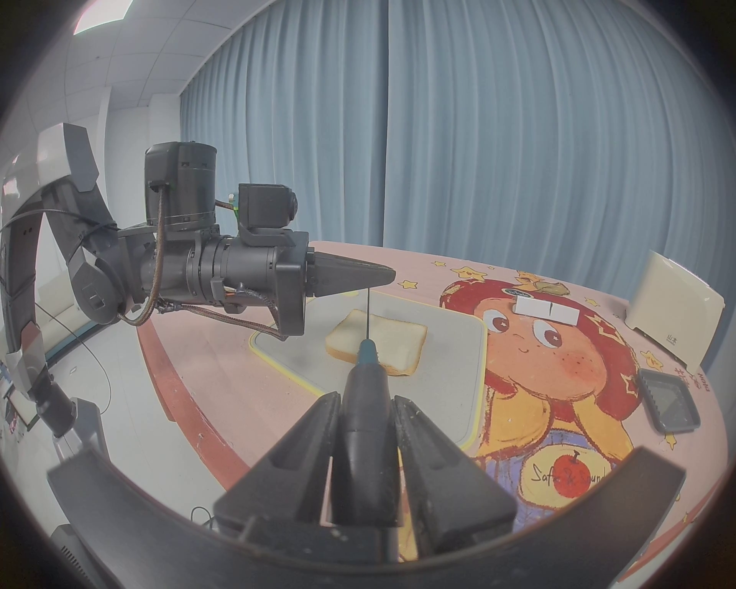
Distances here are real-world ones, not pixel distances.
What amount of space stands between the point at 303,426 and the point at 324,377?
0.394 ft

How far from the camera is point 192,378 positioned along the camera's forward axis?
0.522 feet

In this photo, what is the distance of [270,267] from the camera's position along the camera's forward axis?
0.12 meters

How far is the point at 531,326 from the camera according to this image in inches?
9.38

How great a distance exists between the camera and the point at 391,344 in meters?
0.21

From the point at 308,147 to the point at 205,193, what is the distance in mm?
1315

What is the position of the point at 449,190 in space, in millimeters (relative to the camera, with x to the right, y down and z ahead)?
(403, -516, 874)

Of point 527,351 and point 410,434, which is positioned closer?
point 410,434

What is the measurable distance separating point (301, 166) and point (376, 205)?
618 mm

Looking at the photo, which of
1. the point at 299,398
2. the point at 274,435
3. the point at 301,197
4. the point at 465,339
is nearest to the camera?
the point at 274,435

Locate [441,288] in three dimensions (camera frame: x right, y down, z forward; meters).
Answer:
(0.135, -0.012, 0.353)

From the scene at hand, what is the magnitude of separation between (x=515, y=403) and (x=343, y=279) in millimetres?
192

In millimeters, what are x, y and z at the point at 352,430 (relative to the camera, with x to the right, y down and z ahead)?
(-6, 54, 69)

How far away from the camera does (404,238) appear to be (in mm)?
1032

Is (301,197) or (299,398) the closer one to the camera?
(299,398)

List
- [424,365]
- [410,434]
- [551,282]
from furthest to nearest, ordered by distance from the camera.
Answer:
[551,282], [424,365], [410,434]

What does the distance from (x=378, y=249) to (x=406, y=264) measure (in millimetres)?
146

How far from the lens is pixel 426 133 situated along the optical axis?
0.75 metres

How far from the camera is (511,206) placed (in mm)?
737

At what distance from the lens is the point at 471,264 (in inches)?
18.75

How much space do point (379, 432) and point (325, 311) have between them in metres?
0.22

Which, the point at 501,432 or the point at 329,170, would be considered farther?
the point at 329,170

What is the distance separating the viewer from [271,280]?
125 mm
